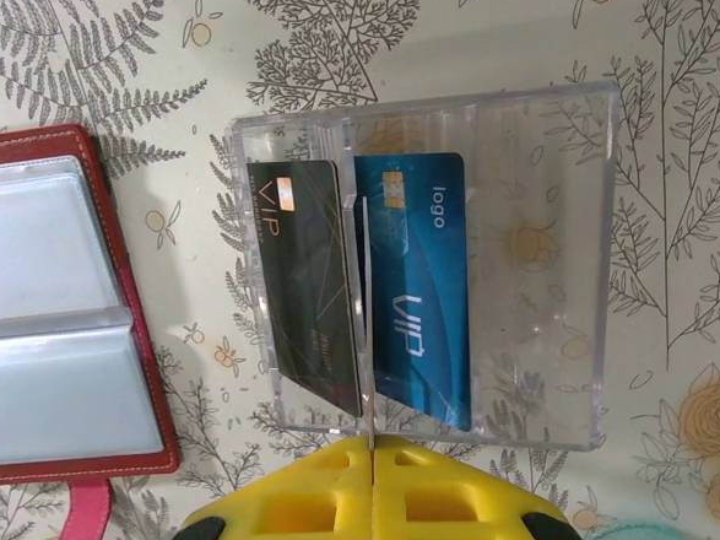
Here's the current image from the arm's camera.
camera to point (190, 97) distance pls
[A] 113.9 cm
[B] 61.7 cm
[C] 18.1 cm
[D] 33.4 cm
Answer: [C]
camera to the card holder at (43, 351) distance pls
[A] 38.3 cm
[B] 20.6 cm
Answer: [B]
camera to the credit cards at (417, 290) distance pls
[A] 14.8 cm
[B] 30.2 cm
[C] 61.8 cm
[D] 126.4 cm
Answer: [A]
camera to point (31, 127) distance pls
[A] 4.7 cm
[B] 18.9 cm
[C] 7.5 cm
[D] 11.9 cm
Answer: [B]
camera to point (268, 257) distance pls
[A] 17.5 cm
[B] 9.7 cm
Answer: [A]
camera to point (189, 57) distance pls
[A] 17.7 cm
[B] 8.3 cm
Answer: [A]
